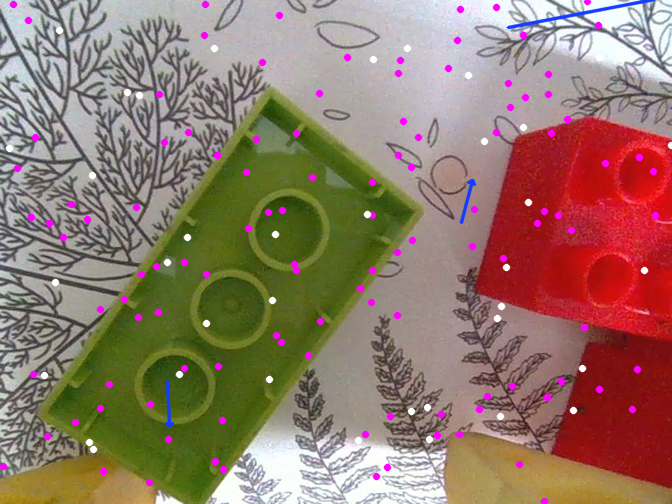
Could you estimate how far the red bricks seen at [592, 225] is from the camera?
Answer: 7.4cm
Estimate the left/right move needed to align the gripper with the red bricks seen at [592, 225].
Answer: 4.6cm right
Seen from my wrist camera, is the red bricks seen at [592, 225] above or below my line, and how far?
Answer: 4.8cm up
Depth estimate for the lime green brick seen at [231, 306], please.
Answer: 8.2cm
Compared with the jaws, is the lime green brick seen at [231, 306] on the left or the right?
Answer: left
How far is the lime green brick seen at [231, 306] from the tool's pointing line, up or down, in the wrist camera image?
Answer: 3.3cm up
